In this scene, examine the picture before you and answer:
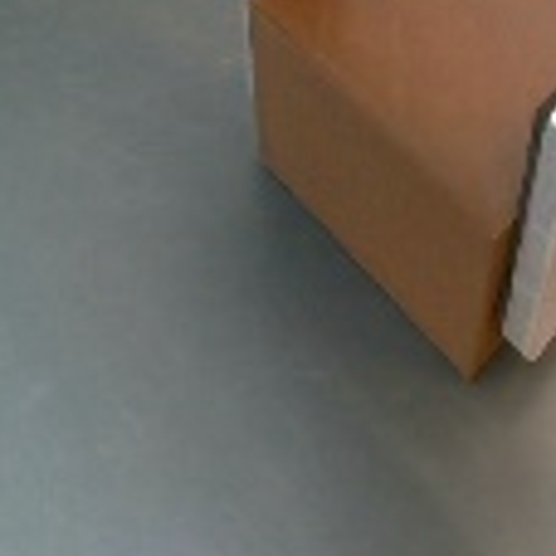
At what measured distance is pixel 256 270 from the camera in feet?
0.501

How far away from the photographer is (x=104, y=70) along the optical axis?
18.4cm

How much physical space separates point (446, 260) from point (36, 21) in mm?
114

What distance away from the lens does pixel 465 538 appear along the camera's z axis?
12.3 cm

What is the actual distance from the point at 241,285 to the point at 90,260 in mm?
31

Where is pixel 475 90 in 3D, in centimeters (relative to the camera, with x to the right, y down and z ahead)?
(3.8, -2.7, 14.4)

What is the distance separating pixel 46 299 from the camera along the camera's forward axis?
152 millimetres

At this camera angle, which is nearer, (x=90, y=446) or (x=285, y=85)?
(x=90, y=446)

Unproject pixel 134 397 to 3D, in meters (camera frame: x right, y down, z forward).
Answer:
(-0.026, 0.016, 0.140)

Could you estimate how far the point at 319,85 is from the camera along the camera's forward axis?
0.500 ft

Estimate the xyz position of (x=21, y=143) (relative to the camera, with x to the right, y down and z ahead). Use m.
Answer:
(-0.055, -0.022, 0.174)

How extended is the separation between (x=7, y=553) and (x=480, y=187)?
92mm

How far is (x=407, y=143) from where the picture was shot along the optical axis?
0.139 meters

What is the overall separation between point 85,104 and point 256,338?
0.064 meters

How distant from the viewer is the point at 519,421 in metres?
0.133

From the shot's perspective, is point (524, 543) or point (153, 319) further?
point (153, 319)

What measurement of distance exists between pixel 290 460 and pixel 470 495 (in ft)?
0.103

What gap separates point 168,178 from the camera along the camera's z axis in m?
0.166

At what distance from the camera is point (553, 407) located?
0.438 feet

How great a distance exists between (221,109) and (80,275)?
44mm
